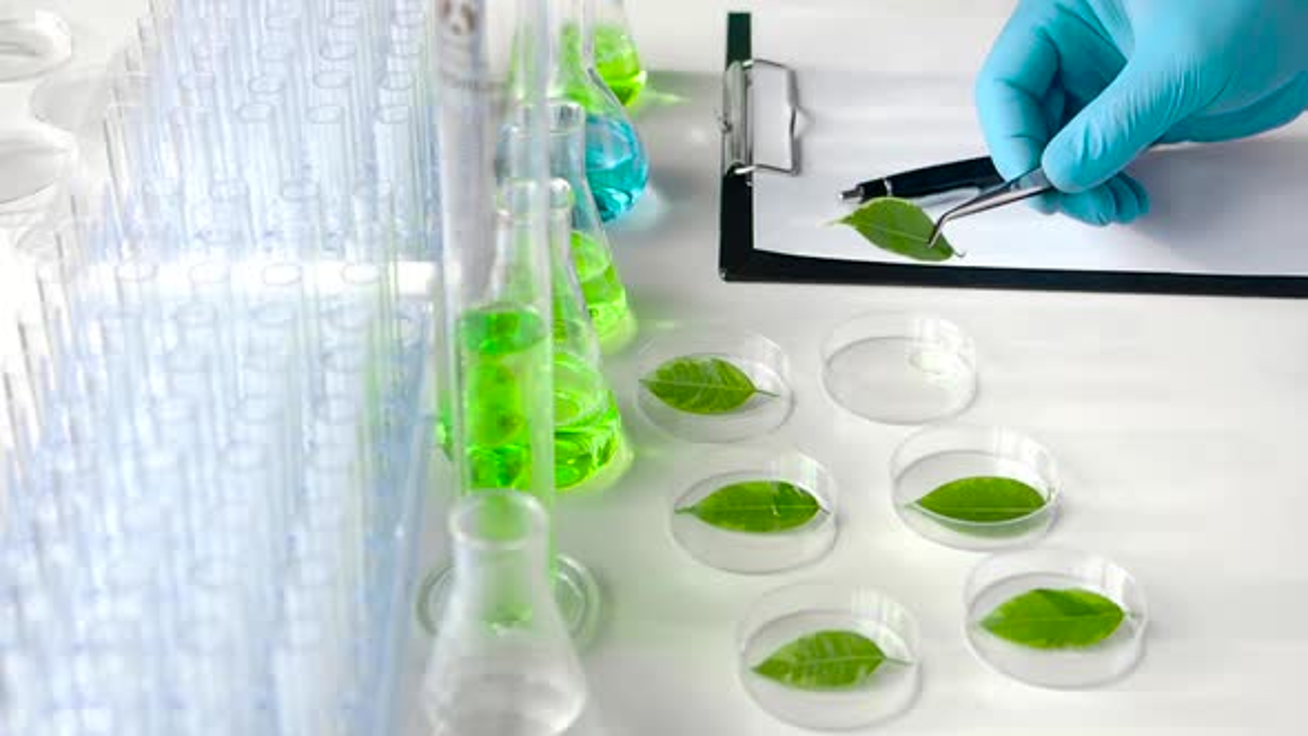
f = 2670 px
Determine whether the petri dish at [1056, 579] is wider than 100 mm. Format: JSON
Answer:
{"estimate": false}
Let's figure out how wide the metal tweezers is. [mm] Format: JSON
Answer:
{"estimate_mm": 9}
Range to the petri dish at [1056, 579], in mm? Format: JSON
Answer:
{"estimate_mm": 1055}
